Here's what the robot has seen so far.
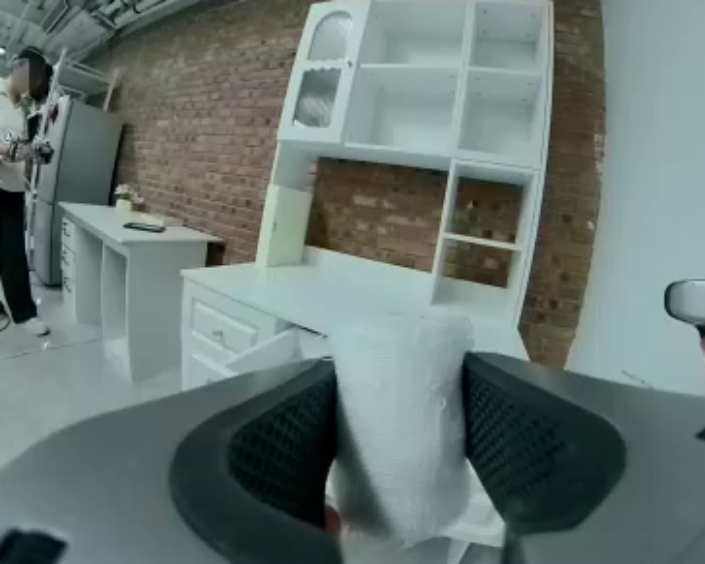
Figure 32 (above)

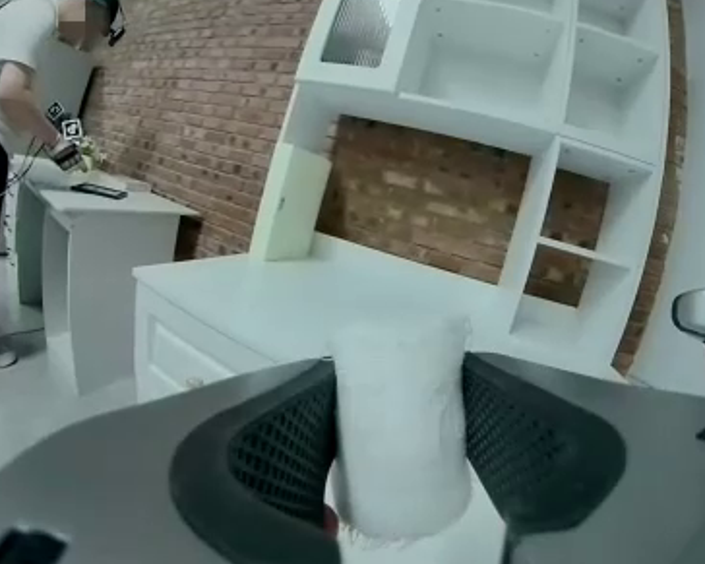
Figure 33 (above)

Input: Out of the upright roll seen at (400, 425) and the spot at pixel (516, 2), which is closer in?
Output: upright roll seen at (400, 425)
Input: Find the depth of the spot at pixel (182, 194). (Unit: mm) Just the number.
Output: 1244
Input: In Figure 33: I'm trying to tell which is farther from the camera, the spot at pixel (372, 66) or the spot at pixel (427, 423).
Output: spot at pixel (372, 66)
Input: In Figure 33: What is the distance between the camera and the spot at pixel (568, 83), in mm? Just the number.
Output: 470
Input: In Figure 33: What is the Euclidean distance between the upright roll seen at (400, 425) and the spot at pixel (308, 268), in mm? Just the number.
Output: 758
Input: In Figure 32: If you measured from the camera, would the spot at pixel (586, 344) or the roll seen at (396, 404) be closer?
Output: roll seen at (396, 404)
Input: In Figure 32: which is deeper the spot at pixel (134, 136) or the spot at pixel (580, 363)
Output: spot at pixel (134, 136)
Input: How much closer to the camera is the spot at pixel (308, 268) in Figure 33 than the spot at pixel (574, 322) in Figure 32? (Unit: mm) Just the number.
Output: 186
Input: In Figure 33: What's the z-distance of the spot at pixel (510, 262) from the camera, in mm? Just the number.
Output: 733
